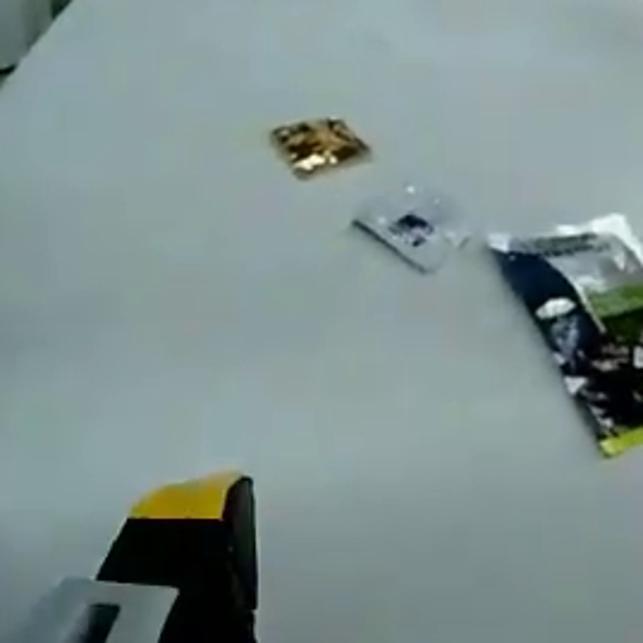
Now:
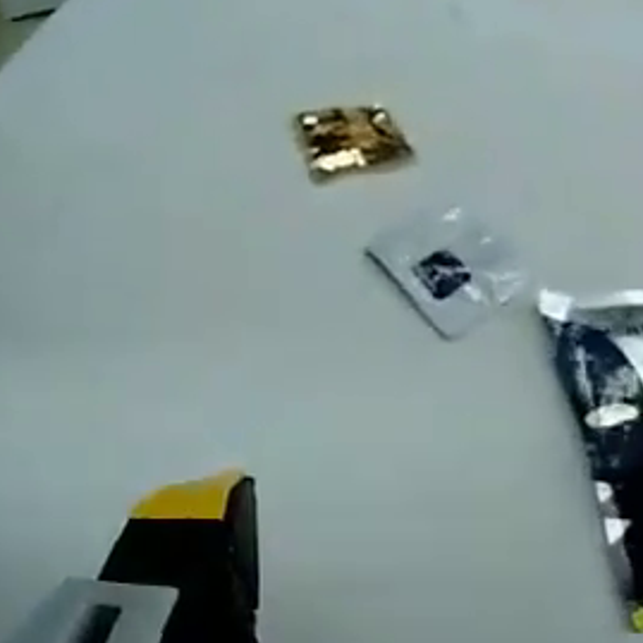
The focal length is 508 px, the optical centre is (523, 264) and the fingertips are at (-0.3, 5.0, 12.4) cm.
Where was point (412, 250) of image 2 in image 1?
[387, 215]
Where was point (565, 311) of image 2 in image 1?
[507, 244]
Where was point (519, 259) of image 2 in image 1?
[465, 216]
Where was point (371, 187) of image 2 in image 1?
[342, 178]
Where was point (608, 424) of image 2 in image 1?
[553, 314]
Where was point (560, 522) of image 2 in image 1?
[529, 386]
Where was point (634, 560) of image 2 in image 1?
[593, 405]
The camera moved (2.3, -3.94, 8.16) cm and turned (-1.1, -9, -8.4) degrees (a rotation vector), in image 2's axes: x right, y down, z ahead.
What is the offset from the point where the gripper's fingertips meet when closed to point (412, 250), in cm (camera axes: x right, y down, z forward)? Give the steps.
Same point in image 1: (387, 215)
Lens distortion: small
Without the rotation = (387, 215) rotated by (1.1, 9, 8.4) degrees = (478, 194)
Parallax in x = 478 − 412 = 66 px
Pixels from centre = 478 − 523 = -45 px
Depth = (focal length × move right − pixels from centre × move ahead) / parallax = (508 × 2.3 − (-45) × 8.16) / 66 = (1168.4 − (-367.2)) / 66 = 1535.6 / 66 = 23.3 cm
Right of the camera = (x − centre x) × depth / focal length = (412 − 523) × 23.3 / 508 = -5.1 cm
Down from the camera = (y − centre y) × depth / focal length = (250 − 264) × 23.3 / 508 = -0.6 cm
From the fingertips = (right, down, depth) − fingertips = (-5.1, -0.6, 23.3) − (-0.3, 5.0, 12.4) = (-4.8, -5.6, 10.9) cm
If I closed now, would that point be between the fingertips? no
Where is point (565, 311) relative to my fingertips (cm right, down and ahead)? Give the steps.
Same point in image 1: (507, 244)
Lens distortion: small
Without the rotation = (507, 244) rotated by (1.1, 9, 8.4) degrees = (591, 238)
Parallax in y = 238 − 311 = -73 px
Pixels from centre = 238 − 264 = -26 px
Depth = (focal length × move down − pixels from centre × move ahead) / parallax = (508 × (-3.94) − (-26) × 8.16) / (-73) = (-2001.52 − (-212.16)) / (-73) = -1789.36 / (-73) = 24.5 cm
Right of the camera = (x − centre x) × depth / focal length = (565 − 523) × 24.5 / 508 = 2.0 cm
Down from the camera = (y − centre y) × depth / focal length = (311 − 264) × 24.5 / 508 = 2.3 cm
From the fingertips = (right, down, depth) − fingertips = (2.0, 2.3, 24.5) − (-0.3, 5.0, 12.4) = (2.3, -2.7, 12.1) cm
If I closed now, would that point be between the fingertips? no
